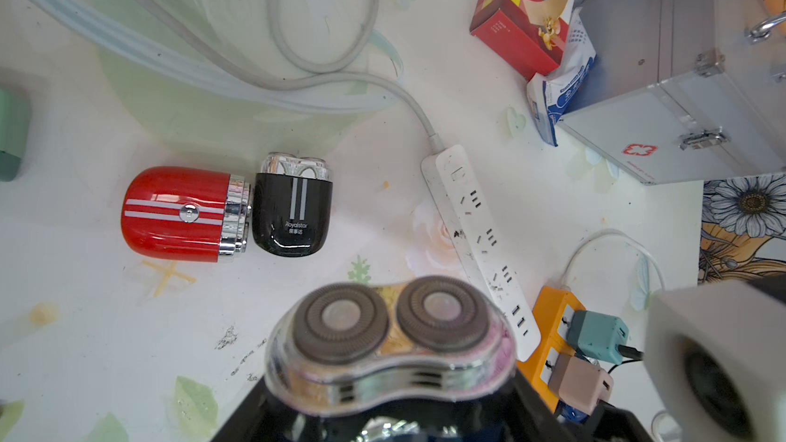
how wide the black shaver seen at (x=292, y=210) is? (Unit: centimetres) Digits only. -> 5.4
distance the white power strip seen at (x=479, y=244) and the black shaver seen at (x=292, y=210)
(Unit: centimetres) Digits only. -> 18.4
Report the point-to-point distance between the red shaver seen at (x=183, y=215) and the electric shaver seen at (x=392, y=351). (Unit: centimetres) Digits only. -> 18.4
